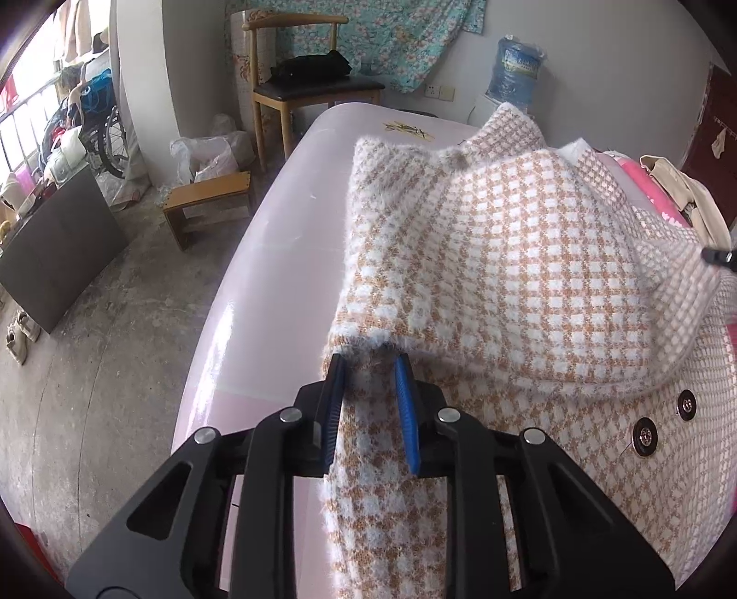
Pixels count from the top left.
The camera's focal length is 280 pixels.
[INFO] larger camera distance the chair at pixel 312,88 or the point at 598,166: chair at pixel 312,88
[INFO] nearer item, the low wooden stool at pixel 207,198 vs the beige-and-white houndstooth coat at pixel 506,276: beige-and-white houndstooth coat
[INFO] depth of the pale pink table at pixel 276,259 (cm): 17.4
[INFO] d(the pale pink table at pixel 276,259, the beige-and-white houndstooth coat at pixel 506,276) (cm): 14.4
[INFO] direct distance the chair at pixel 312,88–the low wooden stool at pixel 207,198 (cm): 47.6
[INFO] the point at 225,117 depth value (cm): 107.3
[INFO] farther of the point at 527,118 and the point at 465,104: point at 465,104
